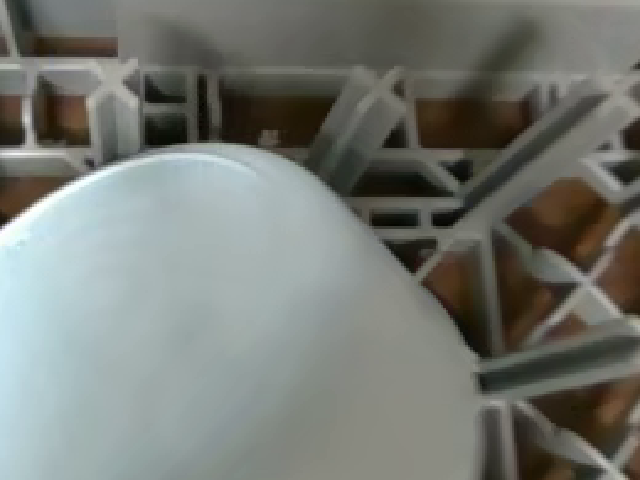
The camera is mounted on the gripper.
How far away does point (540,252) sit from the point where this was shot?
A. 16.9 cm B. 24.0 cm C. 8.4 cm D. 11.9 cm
B. 24.0 cm

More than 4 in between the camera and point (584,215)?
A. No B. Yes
B. Yes

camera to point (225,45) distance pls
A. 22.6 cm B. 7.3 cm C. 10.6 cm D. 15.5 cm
A. 22.6 cm

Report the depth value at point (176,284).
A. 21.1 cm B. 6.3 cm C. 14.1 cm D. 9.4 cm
C. 14.1 cm

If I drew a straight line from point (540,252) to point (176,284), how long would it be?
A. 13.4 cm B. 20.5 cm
A. 13.4 cm

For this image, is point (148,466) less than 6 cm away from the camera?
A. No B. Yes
A. No

